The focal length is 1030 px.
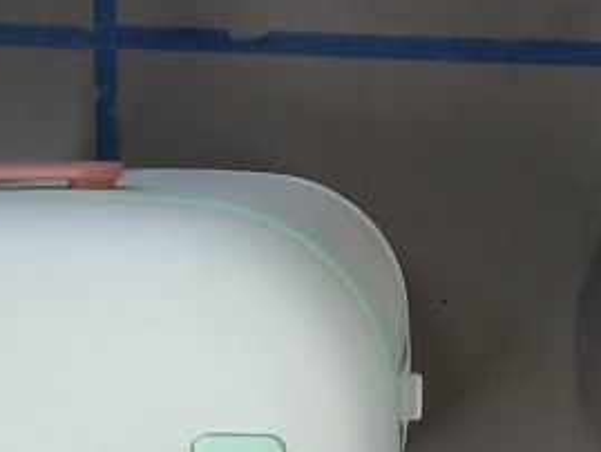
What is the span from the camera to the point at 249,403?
283 mm

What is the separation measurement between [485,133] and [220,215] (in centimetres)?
18.0

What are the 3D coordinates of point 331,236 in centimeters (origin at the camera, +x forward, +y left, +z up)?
(33.0, -1.0, -0.3)

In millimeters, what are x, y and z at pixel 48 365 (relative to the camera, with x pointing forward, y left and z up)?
(290, 69, -39)

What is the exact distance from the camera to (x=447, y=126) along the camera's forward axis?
444 millimetres

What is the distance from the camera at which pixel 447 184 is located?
0.448m

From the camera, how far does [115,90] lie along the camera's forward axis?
468 mm

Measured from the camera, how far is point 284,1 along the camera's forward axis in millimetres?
449

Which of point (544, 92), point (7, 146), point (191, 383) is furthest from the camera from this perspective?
point (7, 146)

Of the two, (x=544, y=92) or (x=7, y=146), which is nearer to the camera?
(x=544, y=92)

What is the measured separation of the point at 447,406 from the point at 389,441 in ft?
0.548

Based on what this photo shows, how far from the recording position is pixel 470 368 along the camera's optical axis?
458 millimetres

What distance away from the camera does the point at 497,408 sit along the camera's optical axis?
45.8 cm

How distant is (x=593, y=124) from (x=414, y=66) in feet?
0.263

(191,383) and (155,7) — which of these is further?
(155,7)

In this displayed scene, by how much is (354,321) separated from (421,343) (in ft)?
0.565

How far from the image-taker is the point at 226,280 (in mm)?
286

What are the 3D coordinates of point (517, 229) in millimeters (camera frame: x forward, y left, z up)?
(445, -94, -1)

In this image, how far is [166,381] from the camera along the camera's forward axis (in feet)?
0.936

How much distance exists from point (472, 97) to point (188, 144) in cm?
12.6

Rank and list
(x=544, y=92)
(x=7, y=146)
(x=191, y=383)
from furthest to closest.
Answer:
(x=7, y=146), (x=544, y=92), (x=191, y=383)

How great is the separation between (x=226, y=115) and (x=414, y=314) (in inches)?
4.74
